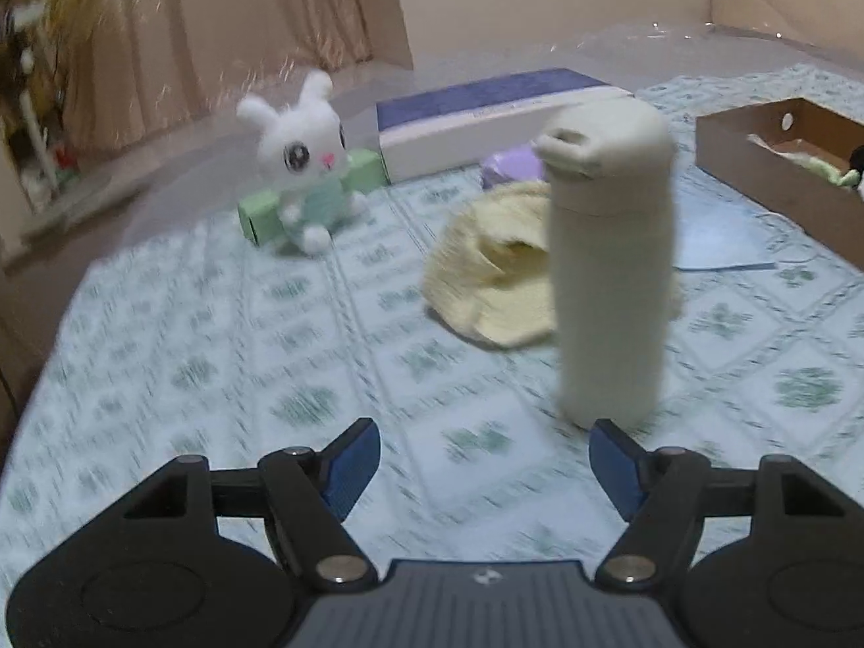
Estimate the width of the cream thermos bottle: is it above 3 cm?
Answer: Yes.
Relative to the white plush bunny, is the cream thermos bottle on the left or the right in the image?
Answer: Right.
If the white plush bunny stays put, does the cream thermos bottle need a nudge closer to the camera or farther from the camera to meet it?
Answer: Farther.
